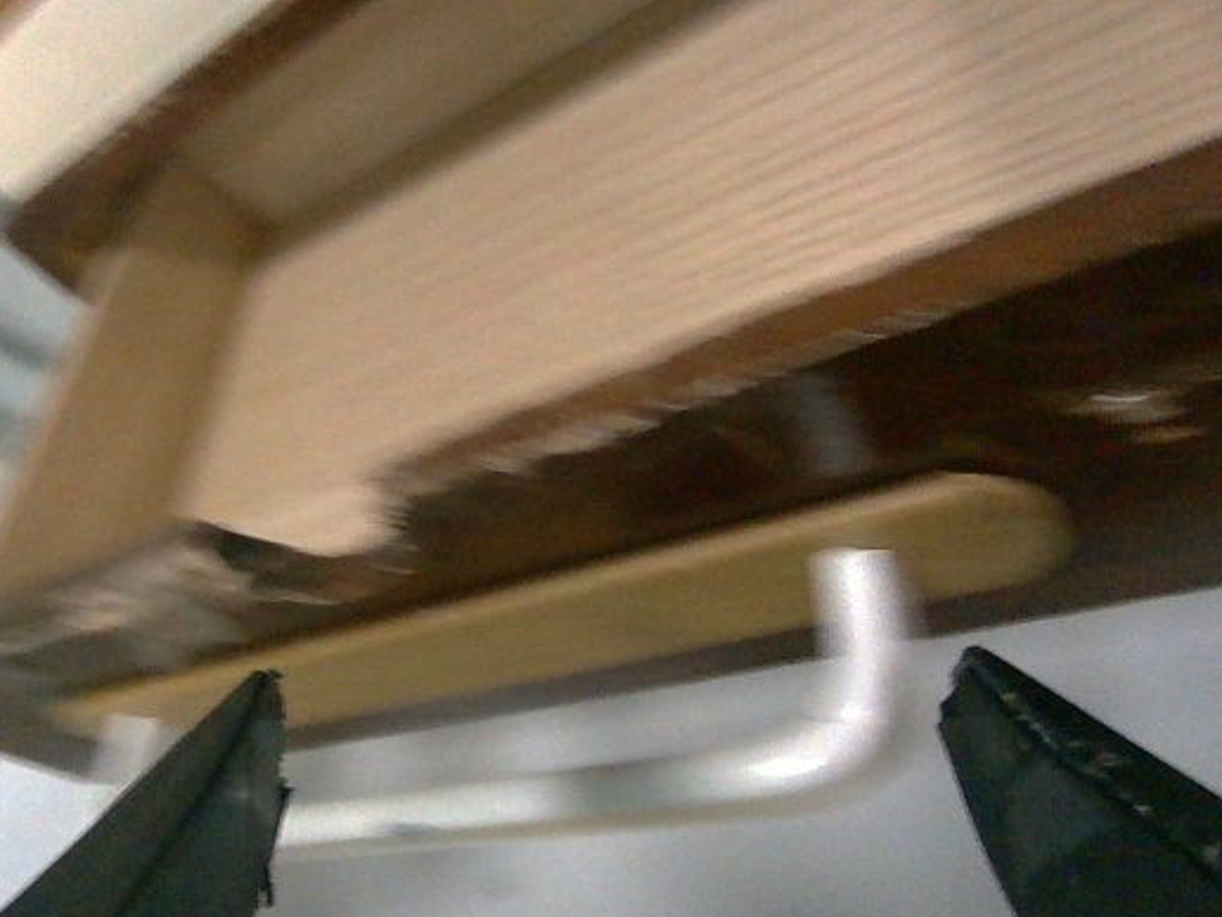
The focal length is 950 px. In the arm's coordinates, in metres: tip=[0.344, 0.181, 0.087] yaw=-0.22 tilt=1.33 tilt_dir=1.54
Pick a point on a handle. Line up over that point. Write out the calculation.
Handle: pixel (841, 735)
Going straight down, the gripper lands at: (720, 788)
Offset right in the picture ≈ 0.017 m
Offset up in the picture ≈ 0.000 m
Picture right, in the arm's axes = (cos(yaw), sin(yaw)) = (cos(-0.22), sin(-0.22)) = (0.976, -0.218)
Picture up, in the arm's axes = (-sin(yaw), cos(yaw)) = (0.218, 0.976)
Move = offset right · picture right + offset up · picture up = 0.017 · (0.976, -0.218) + 0.000 · (0.218, 0.976) = (0.017, -0.004) m
Goal = tip + move = (0.344, 0.181) + (0.017, -0.004) = (0.361, 0.177) m
Distance to move = √(0.017² + (-0.004)²) = 0.017 m
Lined up already (within 0.02 m)? 0.017 < 0.02, so yes
